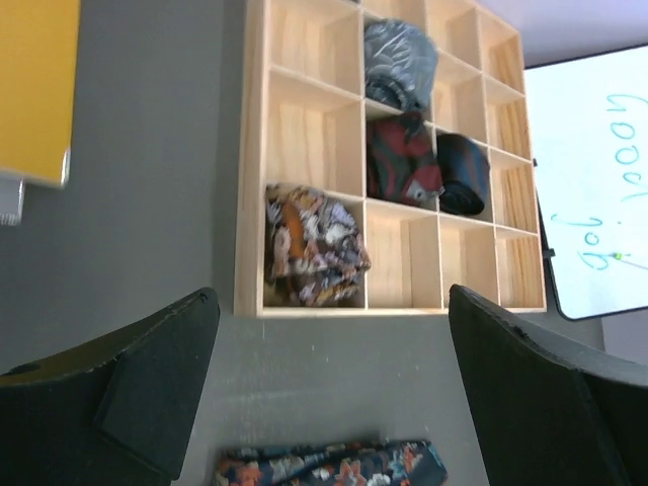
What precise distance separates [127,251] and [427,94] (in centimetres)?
35.7

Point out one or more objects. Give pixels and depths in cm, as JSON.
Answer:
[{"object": "pale wooden gridded tray", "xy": [395, 311], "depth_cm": 39.7}]

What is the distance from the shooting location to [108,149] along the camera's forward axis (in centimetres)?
31.7

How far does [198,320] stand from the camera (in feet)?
0.42

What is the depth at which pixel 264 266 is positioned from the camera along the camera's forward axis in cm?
33.9

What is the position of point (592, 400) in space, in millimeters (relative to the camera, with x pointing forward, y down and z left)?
(65, 26, -44)

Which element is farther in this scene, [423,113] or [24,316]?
[423,113]

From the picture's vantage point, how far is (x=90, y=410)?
0.07m

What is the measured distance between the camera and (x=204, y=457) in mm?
324

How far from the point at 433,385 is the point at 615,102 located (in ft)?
1.79

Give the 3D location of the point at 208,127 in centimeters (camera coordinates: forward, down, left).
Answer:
(36.7, -10.9, 11.3)

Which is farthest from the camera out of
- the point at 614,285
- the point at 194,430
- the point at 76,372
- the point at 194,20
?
the point at 614,285

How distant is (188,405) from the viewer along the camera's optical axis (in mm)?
119

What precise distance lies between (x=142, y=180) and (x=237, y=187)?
8.3 centimetres

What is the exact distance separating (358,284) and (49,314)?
25.0 cm

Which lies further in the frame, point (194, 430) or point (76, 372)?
point (194, 430)

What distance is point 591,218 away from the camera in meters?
0.63

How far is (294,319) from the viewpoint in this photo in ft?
1.28
